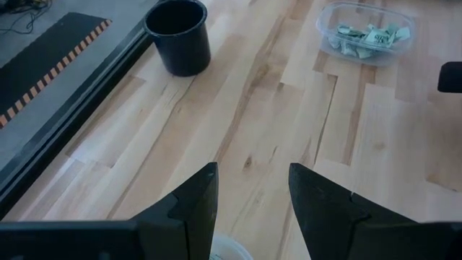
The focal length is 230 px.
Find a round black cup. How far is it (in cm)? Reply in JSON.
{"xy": [175, 17], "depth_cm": 40.9}
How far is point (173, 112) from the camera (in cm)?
37.7
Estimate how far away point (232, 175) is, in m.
0.314
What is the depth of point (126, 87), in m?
0.415
